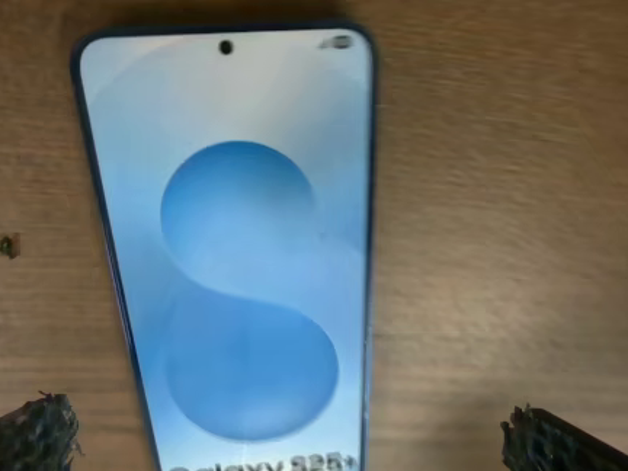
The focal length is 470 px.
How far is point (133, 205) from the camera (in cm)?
12.9
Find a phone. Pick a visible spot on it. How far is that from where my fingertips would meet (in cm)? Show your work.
Where the fingertips would meet: pixel (295, 430), depth: about 9.5 cm
Phone: pixel (227, 111), depth: about 12.2 cm
Ahead = object depth - fingertip depth = 12.2 - 9.5 = 2.7 cm
Right of the fingertips: about -1.8 cm
Down from the fingertips: about -7.3 cm
Straight-line distance = sqrt(ahead^2 + right^2 + down^2) = sqrt(2.7^2 + (-1.8)^2 + (-7.3)^2) = 8.0 cm
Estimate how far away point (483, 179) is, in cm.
14.7
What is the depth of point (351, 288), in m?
0.15
